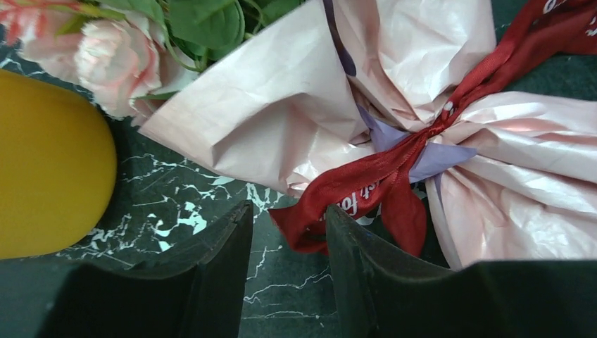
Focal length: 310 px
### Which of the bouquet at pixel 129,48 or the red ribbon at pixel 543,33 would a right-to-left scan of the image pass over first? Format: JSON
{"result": "the red ribbon"}

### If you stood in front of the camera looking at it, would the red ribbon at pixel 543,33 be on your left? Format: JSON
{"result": "yes"}

